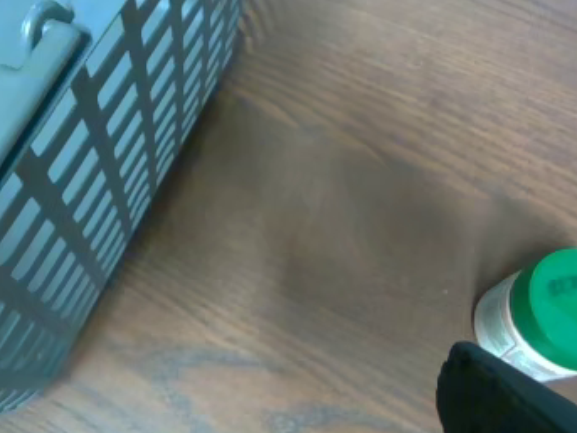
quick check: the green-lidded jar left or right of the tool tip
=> Right.
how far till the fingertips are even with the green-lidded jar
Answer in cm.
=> Around 16.3 cm.
